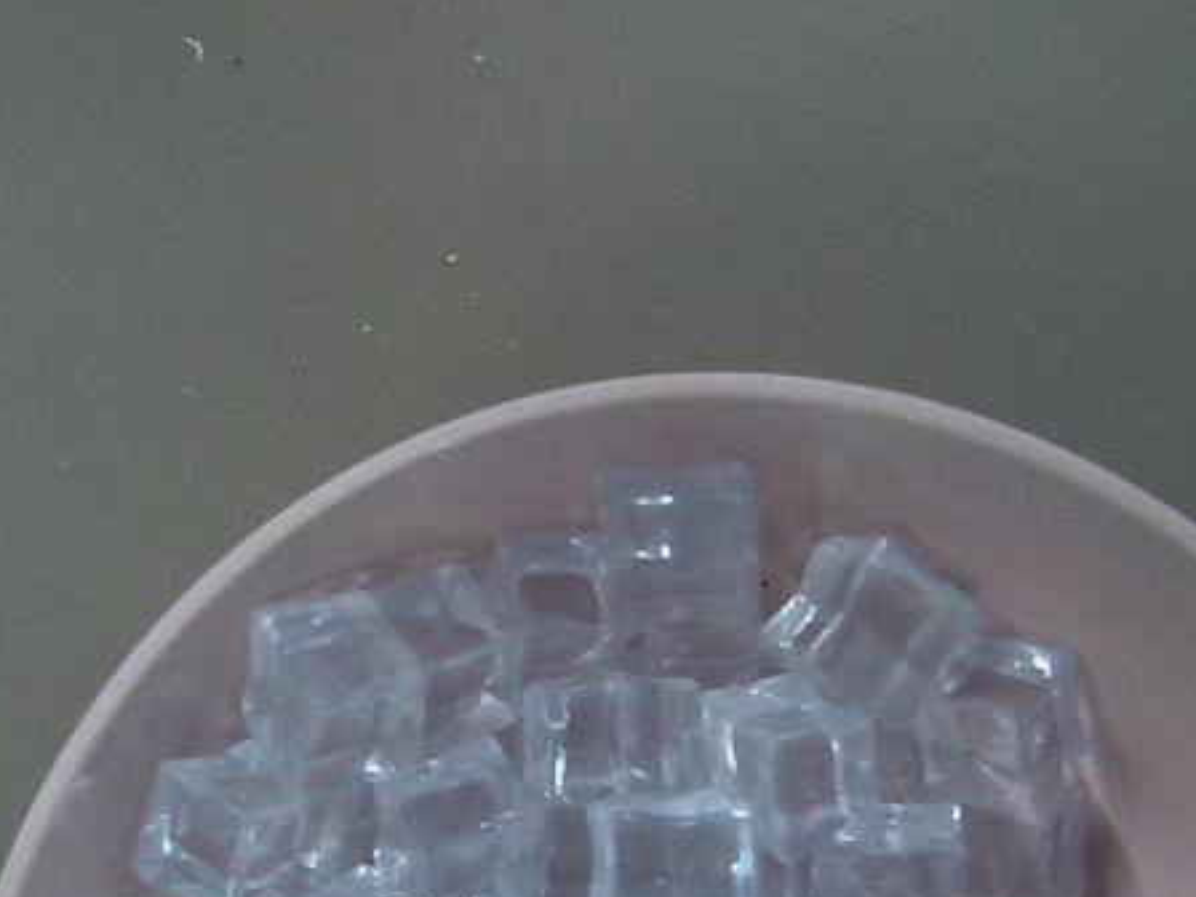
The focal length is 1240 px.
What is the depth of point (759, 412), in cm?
16.8
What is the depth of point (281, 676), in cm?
18.4
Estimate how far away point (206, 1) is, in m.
0.302
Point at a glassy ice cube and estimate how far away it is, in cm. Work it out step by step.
Pixel: (871, 626)
Opposite edges: (802, 582), (940, 668)
Apparent size = √((940 − 802)² + (668 − 582)²) = 163 px
Actual size ≈ 2.4 cm
Distance = focal length × actual size ÷ apparent size = 1240 × 2.4 ÷ 163 = 18.3 cm
